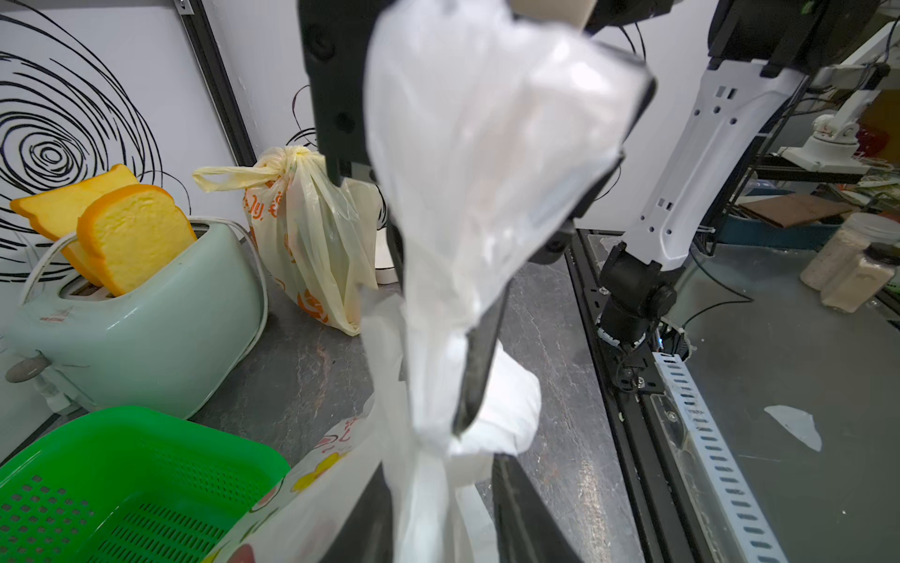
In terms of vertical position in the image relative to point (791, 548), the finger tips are further up.
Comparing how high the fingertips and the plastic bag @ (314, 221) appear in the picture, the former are lower.
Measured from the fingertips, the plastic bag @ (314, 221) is 38 cm away.
